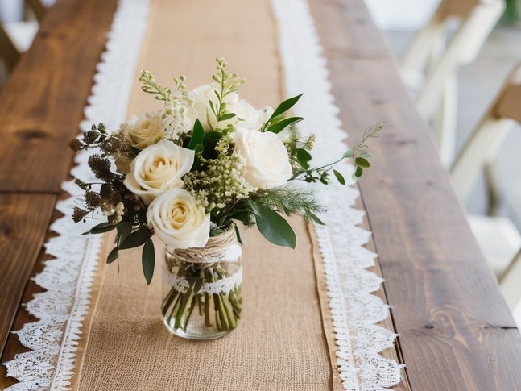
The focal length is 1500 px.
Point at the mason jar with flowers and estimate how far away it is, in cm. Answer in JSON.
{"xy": [204, 190], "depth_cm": 149.6}
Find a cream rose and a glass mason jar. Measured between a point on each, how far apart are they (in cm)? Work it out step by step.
Cream rose: at (158, 169), depth: about 148.8 cm
Glass mason jar: at (204, 289), depth: about 162.2 cm
Offset across the image: about 13.7 cm
Depth offset = 162.2 - 148.8 = 13.4 cm
Straight-line distance = sqrt(offset across the image^2 + depth offset^2) = sqrt(13.7^2 + 13.4^2) = 19.2 cm
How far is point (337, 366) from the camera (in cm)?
159.9
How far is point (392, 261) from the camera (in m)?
1.787
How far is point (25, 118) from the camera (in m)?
2.211
